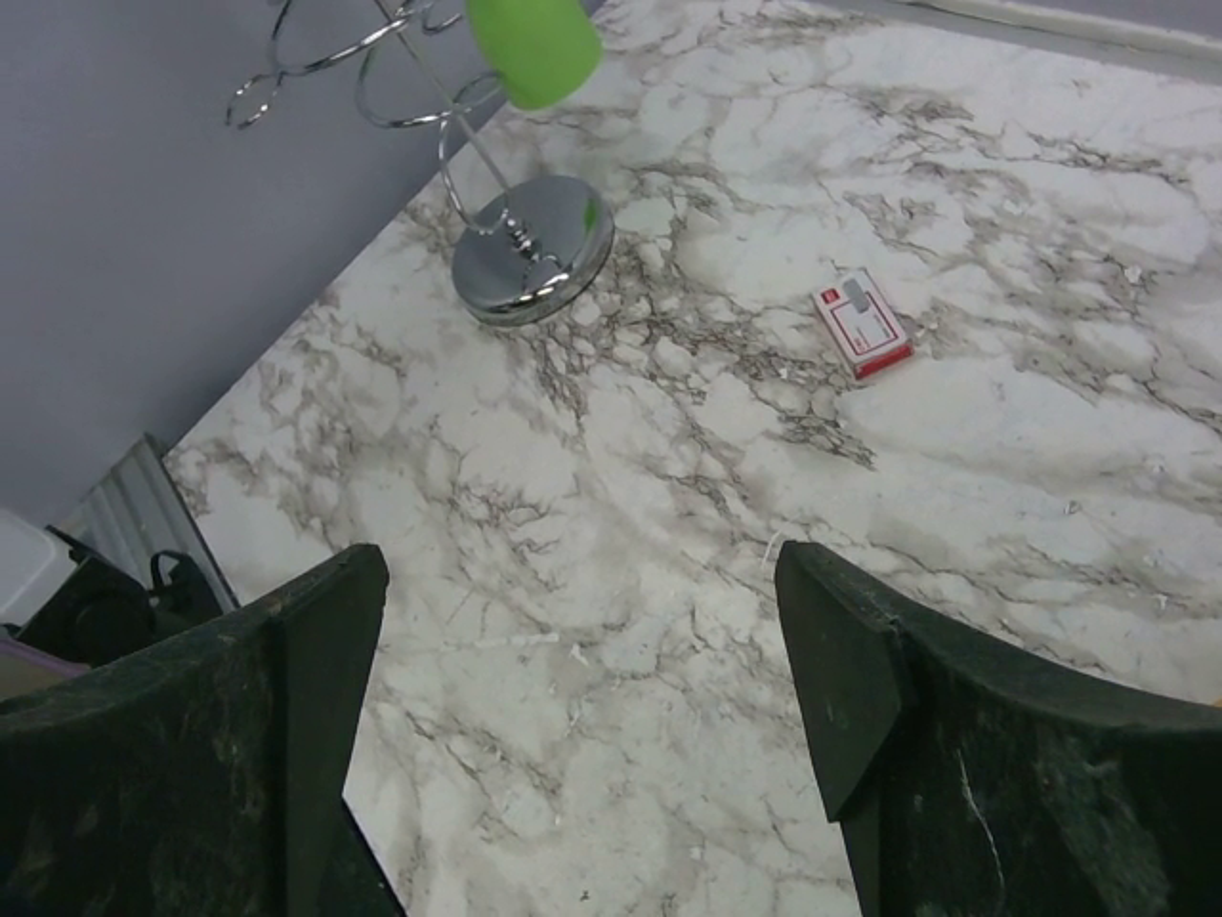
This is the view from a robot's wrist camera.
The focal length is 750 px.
What's the grasp width for the small red-white box at pixel 871,339? No need to be exact.

4 cm

Let me know the depth of the small red-white box at pixel 871,339. No need to be exact.

46 cm

